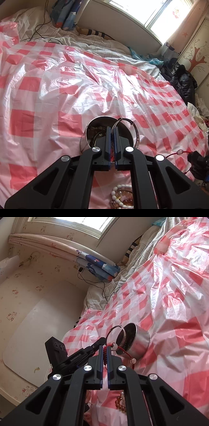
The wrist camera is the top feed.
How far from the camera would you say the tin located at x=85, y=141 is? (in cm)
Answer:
15.7 centimetres
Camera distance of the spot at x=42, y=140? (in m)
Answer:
0.148 metres
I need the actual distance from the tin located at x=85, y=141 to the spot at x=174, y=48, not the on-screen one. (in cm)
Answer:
153.0 centimetres
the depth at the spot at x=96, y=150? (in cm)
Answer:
7.5 centimetres
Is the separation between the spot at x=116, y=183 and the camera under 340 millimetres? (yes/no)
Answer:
Yes
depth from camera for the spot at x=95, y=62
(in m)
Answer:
0.477 metres
